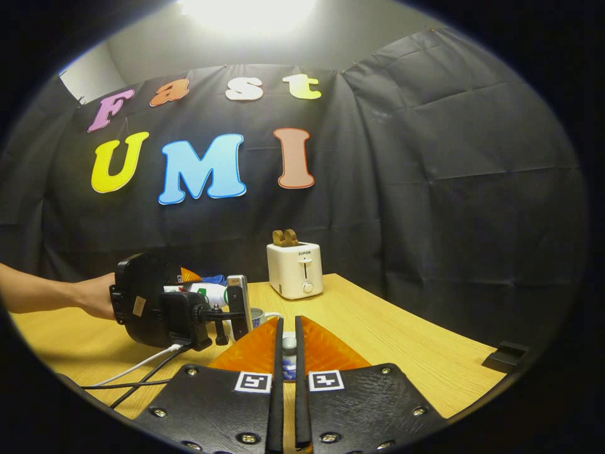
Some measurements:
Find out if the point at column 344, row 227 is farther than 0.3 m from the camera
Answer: yes
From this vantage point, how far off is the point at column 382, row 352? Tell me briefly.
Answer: I'd estimate 0.239 m.
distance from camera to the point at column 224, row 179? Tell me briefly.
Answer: Somewhere near 0.714 m.
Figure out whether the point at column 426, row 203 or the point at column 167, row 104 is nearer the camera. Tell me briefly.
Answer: It's the point at column 426, row 203.
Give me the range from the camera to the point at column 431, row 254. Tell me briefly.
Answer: Estimated at 0.524 m.
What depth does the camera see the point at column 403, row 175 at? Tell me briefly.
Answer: 0.632 m.
